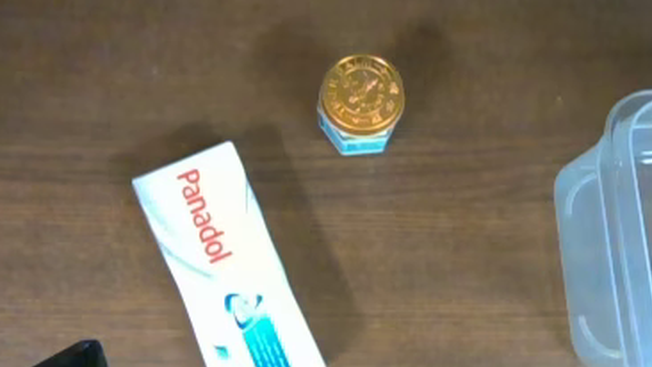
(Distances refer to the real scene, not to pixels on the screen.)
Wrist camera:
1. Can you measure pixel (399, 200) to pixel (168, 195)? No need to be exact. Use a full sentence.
The Euclidean distance from pixel (399, 200) to pixel (168, 195) measures 12 centimetres.
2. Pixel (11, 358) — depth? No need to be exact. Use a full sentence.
Pixel (11, 358) has a depth from the camera of 30 centimetres.
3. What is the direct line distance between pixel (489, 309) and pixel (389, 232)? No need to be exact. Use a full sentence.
A string stretched from pixel (489, 309) to pixel (389, 232) would measure 7 centimetres.
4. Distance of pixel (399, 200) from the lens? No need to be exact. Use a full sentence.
Looking through the camera, pixel (399, 200) is about 31 centimetres away.
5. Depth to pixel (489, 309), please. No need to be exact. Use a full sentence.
The distance from the camera to pixel (489, 309) is 30 centimetres.
